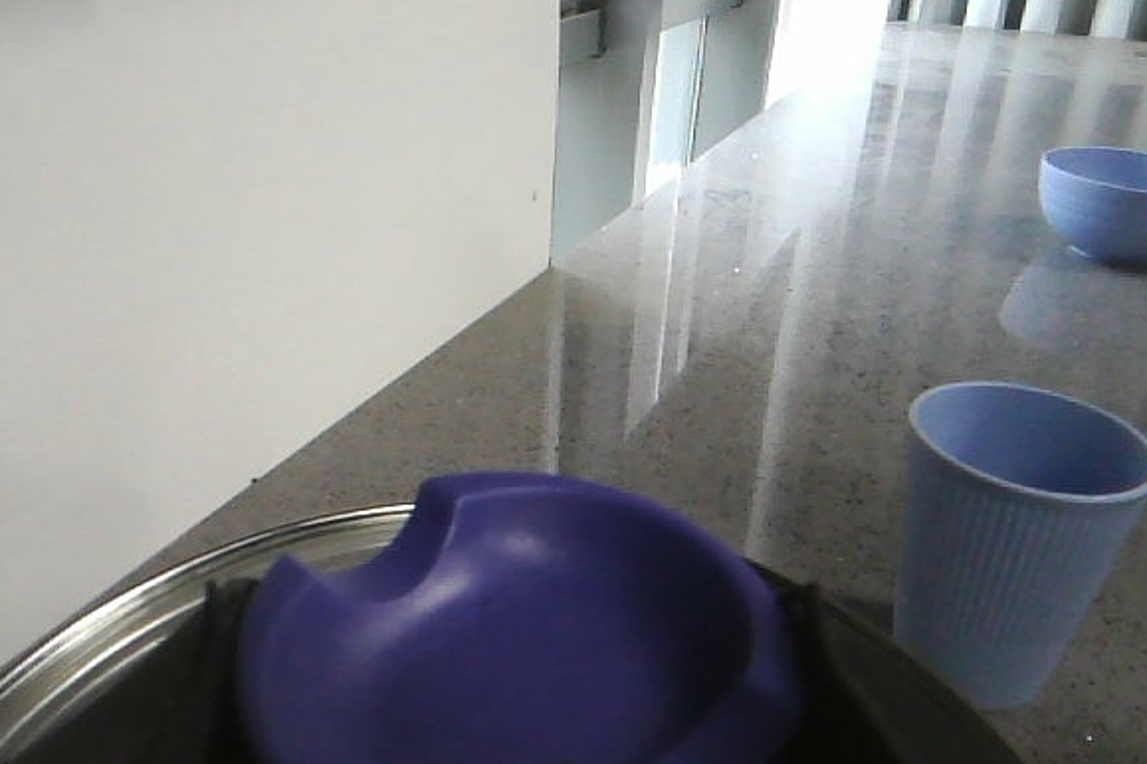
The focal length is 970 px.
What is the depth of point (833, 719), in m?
0.088
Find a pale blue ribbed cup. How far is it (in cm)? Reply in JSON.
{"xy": [985, 509], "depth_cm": 33.5}
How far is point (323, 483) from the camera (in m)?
0.481
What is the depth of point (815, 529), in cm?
46.2
